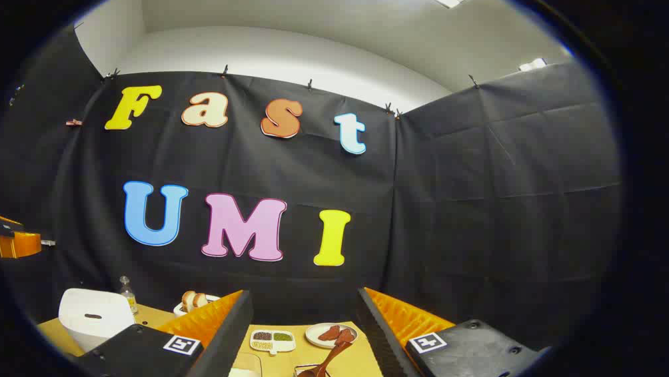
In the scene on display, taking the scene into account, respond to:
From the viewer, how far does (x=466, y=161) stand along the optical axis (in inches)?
36.52

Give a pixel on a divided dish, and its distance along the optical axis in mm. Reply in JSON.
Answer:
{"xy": [272, 341], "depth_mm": 542}

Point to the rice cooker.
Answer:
(92, 317)

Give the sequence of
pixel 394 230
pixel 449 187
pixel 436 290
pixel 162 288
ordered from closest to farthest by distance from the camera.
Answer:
pixel 162 288 → pixel 436 290 → pixel 449 187 → pixel 394 230

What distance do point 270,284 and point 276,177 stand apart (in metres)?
0.56

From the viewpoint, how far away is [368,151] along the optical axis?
1.28 metres

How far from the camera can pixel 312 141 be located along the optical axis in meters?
1.11

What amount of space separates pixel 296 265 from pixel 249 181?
482 mm

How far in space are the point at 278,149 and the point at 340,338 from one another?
38.56 inches

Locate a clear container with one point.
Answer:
[242, 375]

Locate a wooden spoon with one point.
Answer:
(326, 361)

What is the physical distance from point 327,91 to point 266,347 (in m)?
1.55

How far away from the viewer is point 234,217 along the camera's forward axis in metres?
0.82

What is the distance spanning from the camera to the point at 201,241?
2.444 ft

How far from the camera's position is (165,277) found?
62.5 cm

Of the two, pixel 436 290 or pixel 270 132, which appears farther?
pixel 270 132

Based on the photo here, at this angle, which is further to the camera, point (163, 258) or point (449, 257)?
point (449, 257)

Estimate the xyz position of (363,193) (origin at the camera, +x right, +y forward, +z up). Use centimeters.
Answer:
(16.0, 116.0, -3.2)

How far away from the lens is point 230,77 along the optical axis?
3.099ft

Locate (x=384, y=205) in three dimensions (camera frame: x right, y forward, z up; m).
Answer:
(0.290, 1.212, -0.111)

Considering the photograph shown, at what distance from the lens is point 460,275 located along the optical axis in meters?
0.76
